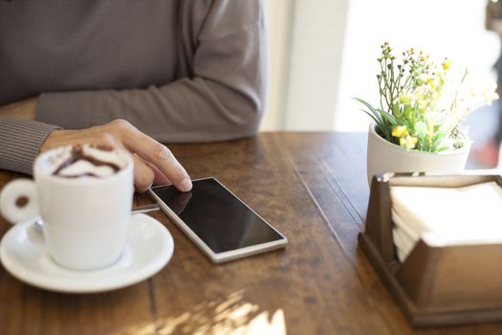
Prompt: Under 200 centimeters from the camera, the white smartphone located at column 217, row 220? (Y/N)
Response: Y

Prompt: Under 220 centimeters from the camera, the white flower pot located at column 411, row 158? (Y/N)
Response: Y

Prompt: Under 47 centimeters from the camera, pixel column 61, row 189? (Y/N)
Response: N

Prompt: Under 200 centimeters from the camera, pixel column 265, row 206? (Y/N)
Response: Y

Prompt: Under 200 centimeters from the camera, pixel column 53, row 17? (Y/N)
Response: Y

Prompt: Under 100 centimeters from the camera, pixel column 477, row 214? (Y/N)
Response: Y

